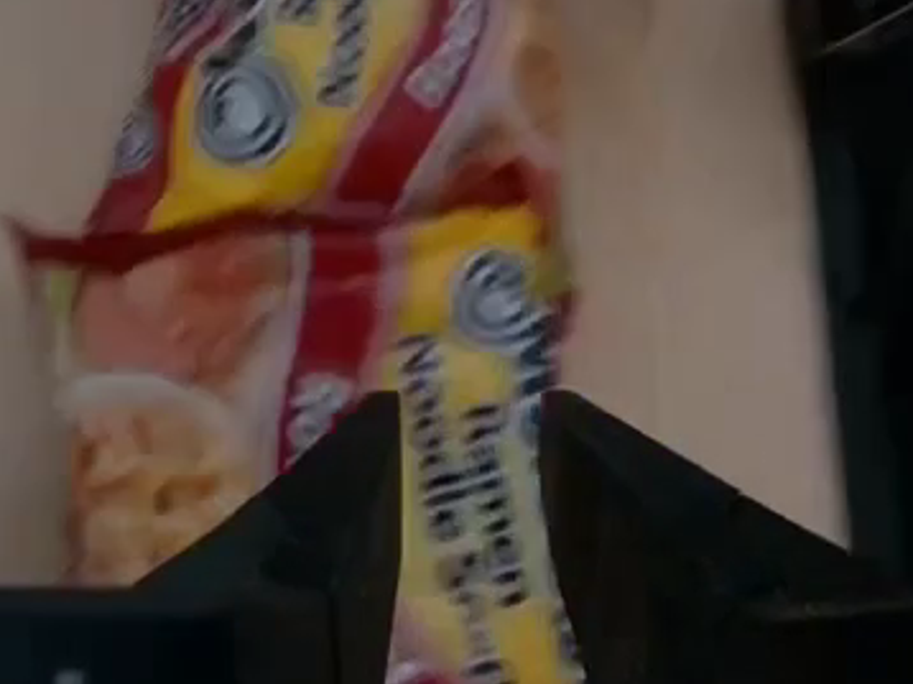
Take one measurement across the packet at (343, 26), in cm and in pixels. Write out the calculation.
Real size ≈ 9.6 cm
Opposite edges: (156, 26), (552, 26)
Size in pixels = 552 - 156 = 396 px
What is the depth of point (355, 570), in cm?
6.6
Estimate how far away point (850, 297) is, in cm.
28.2
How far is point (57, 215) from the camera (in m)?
0.19
